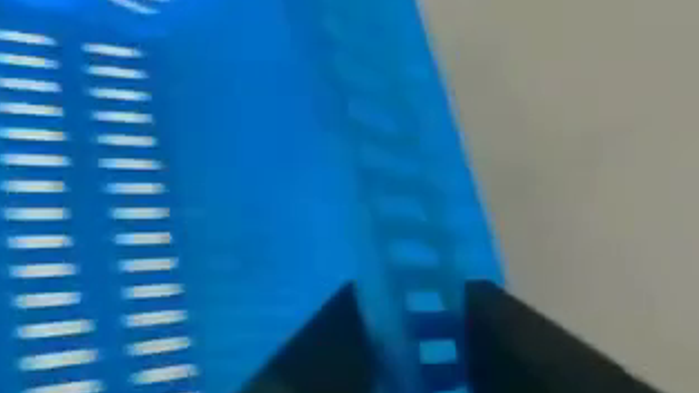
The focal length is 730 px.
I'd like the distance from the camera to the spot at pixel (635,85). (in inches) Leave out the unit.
8.7
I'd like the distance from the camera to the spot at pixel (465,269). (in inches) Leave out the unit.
4.6
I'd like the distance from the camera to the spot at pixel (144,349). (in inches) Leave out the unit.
7.4
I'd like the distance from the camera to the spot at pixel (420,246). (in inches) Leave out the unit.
4.2
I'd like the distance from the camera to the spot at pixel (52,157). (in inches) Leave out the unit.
7.6
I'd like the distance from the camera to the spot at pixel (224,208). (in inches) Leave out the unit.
7.7
